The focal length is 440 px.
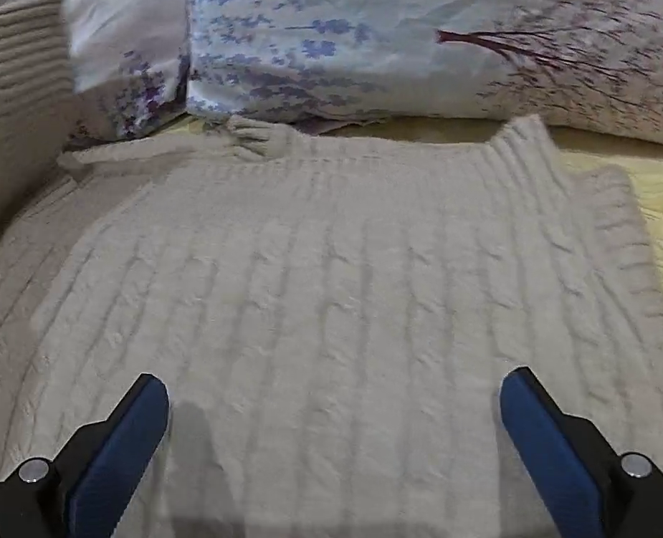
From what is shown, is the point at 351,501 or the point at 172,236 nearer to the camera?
the point at 351,501

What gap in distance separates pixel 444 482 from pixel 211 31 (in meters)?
0.233

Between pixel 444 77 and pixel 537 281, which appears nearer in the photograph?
pixel 537 281

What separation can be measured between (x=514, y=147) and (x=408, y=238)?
66 mm

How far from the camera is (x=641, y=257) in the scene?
138 mm

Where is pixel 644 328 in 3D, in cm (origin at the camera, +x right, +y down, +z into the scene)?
(10.4, 2.1, 12.0)

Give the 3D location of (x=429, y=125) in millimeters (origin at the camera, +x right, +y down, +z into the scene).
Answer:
(53, -77, 224)

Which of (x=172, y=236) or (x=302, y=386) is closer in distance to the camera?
(x=302, y=386)

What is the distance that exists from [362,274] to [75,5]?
9.92 inches

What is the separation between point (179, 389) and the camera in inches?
5.15

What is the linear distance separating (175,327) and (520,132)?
0.161 m

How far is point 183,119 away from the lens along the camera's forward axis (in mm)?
272

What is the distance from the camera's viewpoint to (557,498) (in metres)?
0.075

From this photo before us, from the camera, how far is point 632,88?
16.8cm

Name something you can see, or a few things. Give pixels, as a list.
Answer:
- beige cable-knit sweater (308, 289)

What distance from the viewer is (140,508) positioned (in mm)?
106

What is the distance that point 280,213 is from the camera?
0.185 m

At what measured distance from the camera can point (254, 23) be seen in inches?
7.76
